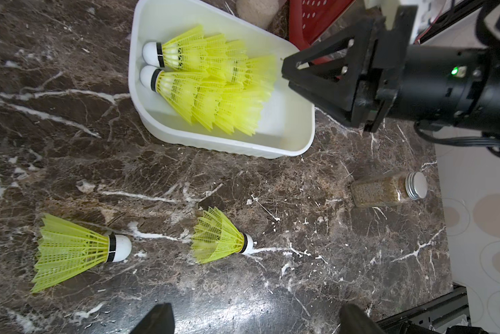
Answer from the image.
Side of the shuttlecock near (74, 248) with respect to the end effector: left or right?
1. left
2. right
1
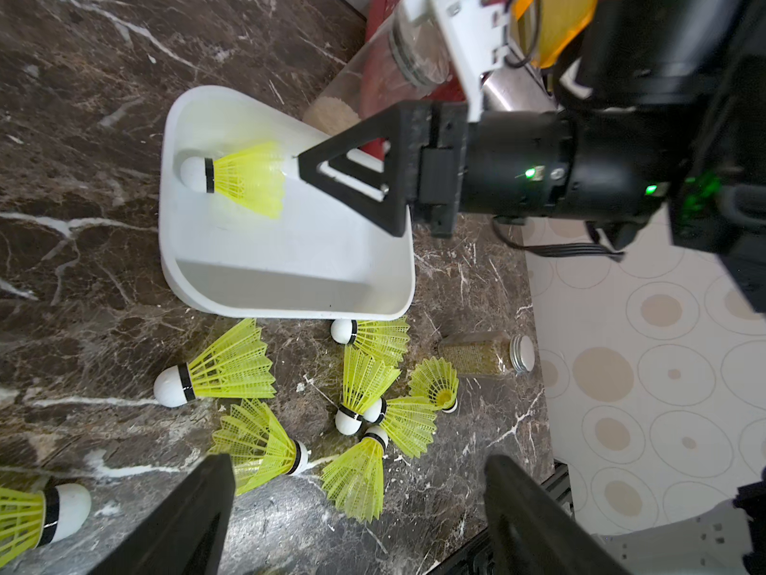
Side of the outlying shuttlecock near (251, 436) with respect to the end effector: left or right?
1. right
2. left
2
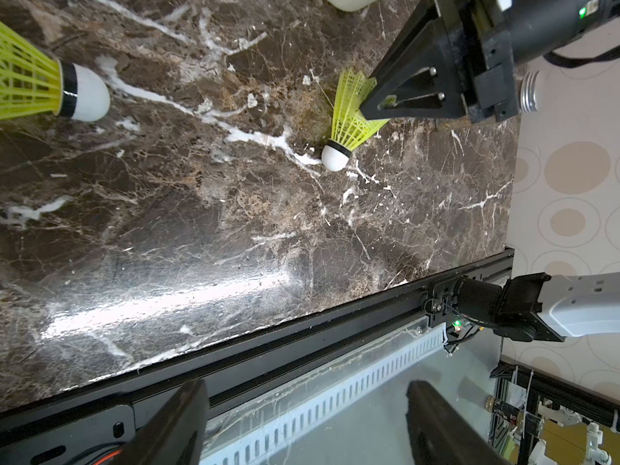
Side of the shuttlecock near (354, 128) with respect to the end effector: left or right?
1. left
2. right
2
